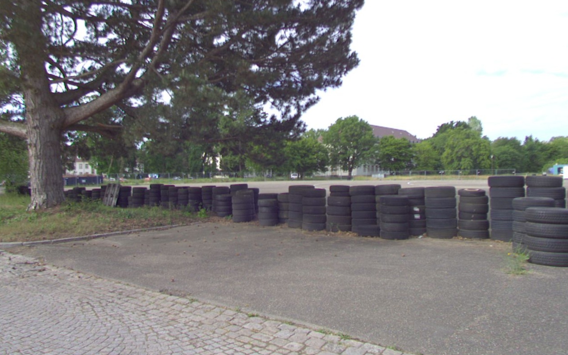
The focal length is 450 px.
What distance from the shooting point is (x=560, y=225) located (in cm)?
680

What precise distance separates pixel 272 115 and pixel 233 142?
199 cm

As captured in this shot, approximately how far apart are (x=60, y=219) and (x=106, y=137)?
391cm

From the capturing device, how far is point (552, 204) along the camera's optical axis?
762 centimetres

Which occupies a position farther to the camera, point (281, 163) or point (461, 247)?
point (281, 163)

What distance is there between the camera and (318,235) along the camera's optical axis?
1126 centimetres

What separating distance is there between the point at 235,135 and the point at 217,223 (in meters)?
3.45

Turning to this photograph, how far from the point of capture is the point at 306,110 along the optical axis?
49.5ft

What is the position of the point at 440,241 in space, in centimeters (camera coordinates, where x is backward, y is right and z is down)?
(-964, 326, 129)

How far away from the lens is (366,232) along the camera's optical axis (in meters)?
10.4

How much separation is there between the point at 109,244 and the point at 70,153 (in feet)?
38.1

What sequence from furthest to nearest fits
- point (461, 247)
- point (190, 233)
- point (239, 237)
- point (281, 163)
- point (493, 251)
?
point (281, 163)
point (190, 233)
point (239, 237)
point (461, 247)
point (493, 251)

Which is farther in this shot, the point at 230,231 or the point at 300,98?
the point at 300,98

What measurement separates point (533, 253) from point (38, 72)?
33.9 ft

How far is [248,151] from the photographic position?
52.3ft

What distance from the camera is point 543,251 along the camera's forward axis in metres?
6.83

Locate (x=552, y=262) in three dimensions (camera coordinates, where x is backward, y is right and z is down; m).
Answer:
(-6.83, 3.91, 1.20)

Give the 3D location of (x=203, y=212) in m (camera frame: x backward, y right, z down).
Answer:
(-17.46, -3.16, 1.34)

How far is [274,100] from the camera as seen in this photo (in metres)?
15.4

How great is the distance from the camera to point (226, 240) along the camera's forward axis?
1026cm

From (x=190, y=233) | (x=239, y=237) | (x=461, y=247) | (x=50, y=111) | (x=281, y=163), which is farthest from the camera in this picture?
(x=281, y=163)

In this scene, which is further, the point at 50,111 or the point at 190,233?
the point at 50,111

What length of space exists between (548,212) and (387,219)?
138 inches
